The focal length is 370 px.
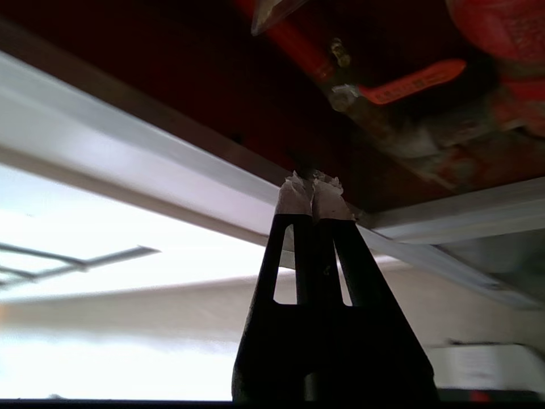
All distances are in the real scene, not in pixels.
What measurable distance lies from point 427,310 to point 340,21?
1229 millimetres

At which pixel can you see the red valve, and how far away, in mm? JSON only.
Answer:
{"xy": [532, 28], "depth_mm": 186}

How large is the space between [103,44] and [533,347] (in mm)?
1304

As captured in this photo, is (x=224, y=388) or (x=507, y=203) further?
(x=224, y=388)

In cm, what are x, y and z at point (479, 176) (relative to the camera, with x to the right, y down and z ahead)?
(20.2, -2.7, 35.2)

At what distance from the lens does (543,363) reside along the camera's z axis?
1.003 meters

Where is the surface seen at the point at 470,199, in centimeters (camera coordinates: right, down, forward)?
(18.6, -0.5, 33.9)

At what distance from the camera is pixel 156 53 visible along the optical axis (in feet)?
0.936

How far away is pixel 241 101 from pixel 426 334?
1.224 meters

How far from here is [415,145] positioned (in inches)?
14.35

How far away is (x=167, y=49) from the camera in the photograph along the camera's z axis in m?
0.293

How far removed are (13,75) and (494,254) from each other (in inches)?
21.54

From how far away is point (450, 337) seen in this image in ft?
3.983

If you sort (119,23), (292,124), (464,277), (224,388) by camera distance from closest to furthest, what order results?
1. (119,23)
2. (292,124)
3. (464,277)
4. (224,388)

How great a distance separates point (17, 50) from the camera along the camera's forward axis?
7.11 inches

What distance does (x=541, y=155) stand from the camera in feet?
1.039

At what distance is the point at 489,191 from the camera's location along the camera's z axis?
0.330m

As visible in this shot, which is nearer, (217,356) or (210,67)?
(210,67)
